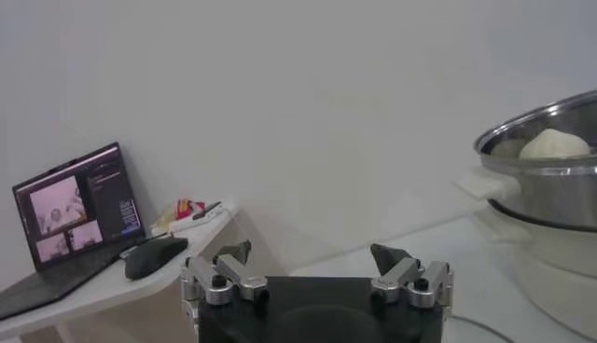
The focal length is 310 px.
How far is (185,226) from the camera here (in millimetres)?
679

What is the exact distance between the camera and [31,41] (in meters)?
0.743

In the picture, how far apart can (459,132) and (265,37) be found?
46.9cm

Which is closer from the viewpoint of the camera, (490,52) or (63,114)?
(490,52)

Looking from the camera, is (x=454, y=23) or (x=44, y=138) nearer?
(x=454, y=23)

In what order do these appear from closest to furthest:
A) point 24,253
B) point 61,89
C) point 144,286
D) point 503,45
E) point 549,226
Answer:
point 549,226
point 144,286
point 503,45
point 61,89
point 24,253

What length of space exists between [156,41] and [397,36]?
1.772 ft

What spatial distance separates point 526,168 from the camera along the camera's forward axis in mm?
315

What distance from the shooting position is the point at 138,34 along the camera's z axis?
2.313 feet

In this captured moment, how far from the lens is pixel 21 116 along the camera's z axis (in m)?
0.785

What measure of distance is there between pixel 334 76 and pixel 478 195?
0.418m

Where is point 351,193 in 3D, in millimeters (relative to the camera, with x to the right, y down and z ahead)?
(118, 48, 712)

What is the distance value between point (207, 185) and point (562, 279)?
26.44 inches

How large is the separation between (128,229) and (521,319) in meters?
0.806

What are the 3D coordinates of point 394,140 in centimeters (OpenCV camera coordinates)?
(20.8, -7.2, 67.7)

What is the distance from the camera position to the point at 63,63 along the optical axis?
743 mm

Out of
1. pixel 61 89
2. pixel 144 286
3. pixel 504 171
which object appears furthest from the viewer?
pixel 61 89

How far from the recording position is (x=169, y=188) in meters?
0.770

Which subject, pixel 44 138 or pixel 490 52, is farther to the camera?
pixel 44 138

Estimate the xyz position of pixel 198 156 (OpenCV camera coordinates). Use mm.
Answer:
(-247, -41, 744)

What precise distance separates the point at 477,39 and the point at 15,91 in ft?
3.600

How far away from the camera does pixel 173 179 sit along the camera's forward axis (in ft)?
2.508

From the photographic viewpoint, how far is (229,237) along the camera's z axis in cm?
77.4
